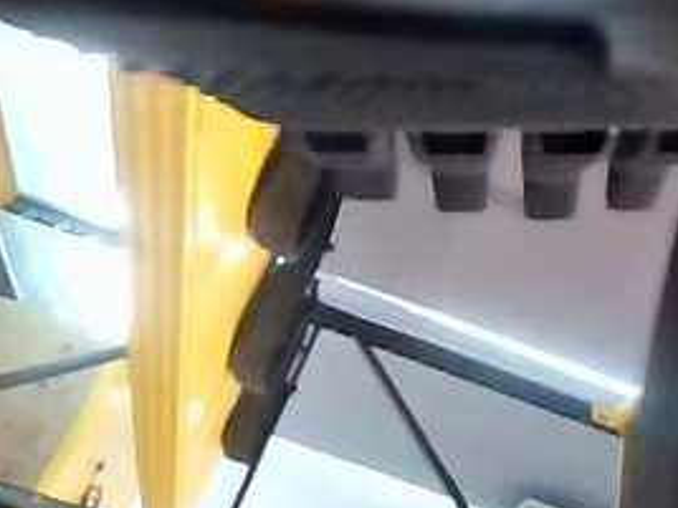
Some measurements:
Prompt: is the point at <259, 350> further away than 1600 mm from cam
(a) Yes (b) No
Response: (b) No

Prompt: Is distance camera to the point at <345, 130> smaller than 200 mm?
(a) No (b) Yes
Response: (b) Yes

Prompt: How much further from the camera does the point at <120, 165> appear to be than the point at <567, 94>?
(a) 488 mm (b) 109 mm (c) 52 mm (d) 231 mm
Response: (a) 488 mm

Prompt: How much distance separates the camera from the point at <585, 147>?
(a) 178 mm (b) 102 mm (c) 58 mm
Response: (b) 102 mm

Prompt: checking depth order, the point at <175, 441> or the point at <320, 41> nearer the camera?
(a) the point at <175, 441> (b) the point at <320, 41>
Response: (b) the point at <320, 41>

